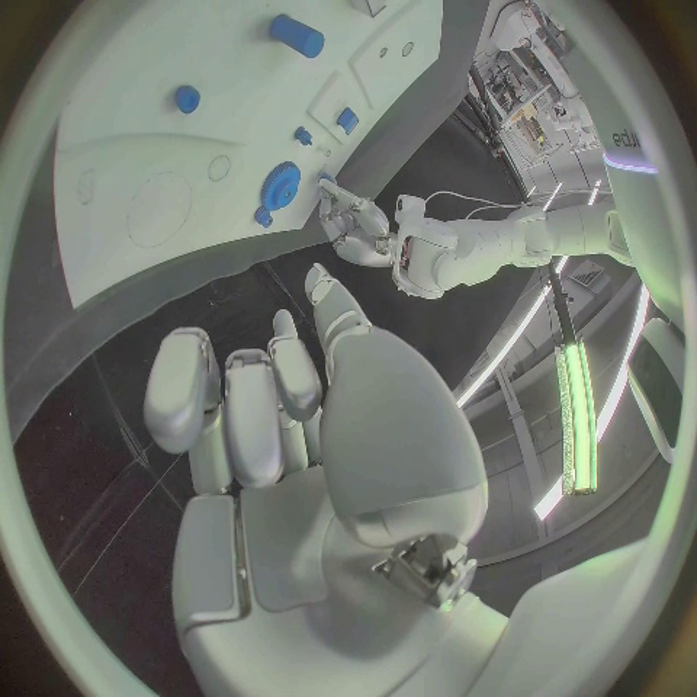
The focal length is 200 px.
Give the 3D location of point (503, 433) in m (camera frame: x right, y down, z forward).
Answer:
(2.194, 0.927, 2.022)

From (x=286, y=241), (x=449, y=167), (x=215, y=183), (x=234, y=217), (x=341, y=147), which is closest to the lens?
(x=215, y=183)

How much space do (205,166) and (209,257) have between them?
12.3 centimetres

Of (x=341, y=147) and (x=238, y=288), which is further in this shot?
(x=238, y=288)

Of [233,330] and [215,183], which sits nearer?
[215,183]

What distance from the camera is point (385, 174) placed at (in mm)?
546

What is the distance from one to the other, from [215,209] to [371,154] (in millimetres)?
358

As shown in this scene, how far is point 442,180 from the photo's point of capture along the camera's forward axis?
2.417ft

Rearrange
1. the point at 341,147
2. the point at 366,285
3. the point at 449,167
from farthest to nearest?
1. the point at 366,285
2. the point at 449,167
3. the point at 341,147

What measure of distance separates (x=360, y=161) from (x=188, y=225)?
1.188 ft

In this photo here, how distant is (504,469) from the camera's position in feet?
6.294

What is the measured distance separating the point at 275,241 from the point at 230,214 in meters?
0.171

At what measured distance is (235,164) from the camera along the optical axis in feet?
0.480

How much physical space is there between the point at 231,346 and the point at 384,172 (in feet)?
2.580

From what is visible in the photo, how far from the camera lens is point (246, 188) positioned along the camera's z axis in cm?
18.4

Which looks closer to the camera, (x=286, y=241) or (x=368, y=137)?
(x=368, y=137)

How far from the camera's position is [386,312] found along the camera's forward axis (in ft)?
3.788

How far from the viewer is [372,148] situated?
1.102 feet

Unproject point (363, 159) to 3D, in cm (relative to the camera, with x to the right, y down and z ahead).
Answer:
(4.9, -32.9, 34.9)

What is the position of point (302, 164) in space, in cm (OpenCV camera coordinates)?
(-5.5, -21.1, 23.2)

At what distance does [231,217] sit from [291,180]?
8.6cm

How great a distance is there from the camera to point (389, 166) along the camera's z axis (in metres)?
0.503

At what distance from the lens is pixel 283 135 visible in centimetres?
16.2
